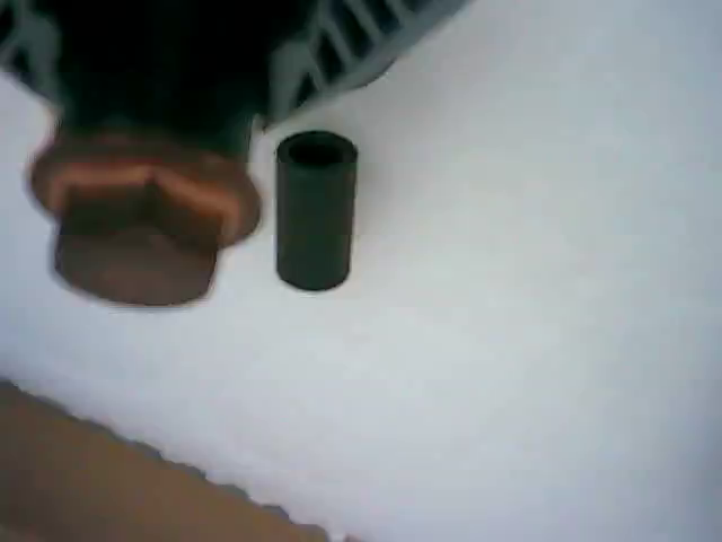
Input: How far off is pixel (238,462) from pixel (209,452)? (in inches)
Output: 0.6
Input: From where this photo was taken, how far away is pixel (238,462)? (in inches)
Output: 9.4
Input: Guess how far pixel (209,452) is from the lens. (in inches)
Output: 9.5
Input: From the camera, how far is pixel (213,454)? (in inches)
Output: 9.5
